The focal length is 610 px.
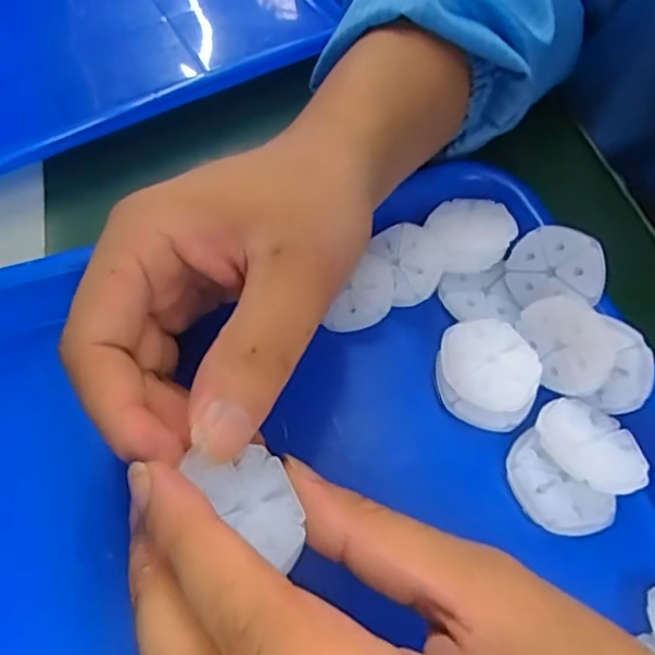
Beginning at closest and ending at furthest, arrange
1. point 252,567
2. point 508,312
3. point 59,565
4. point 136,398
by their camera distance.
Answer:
1. point 252,567
2. point 136,398
3. point 59,565
4. point 508,312

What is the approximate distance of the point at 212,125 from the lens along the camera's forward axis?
1.107 ft

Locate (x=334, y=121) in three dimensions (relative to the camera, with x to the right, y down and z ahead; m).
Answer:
(0.002, -0.077, 0.224)

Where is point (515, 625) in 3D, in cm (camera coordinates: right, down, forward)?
(4.1, 6.6, 16.1)

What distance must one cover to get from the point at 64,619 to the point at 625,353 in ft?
0.740

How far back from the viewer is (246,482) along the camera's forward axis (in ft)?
0.580

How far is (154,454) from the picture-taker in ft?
0.558

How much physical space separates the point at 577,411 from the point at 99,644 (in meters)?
0.195

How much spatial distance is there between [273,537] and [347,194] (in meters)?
0.105

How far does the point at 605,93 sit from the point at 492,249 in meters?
0.127

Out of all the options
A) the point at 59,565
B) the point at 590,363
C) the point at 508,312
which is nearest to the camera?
the point at 59,565

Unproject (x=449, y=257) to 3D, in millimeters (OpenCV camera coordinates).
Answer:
(52, -32, 280)

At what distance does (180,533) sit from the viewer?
0.144 m

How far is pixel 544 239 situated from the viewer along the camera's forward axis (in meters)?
0.279

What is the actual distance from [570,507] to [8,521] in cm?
20.9

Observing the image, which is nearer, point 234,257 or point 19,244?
point 234,257

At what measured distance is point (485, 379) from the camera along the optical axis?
26.3cm

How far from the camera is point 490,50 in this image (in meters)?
0.262

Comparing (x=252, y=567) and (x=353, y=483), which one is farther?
(x=353, y=483)

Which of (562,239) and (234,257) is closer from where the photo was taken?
(234,257)

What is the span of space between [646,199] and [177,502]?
1.031 feet

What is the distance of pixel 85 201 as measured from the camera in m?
0.311

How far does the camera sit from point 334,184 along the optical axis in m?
0.203
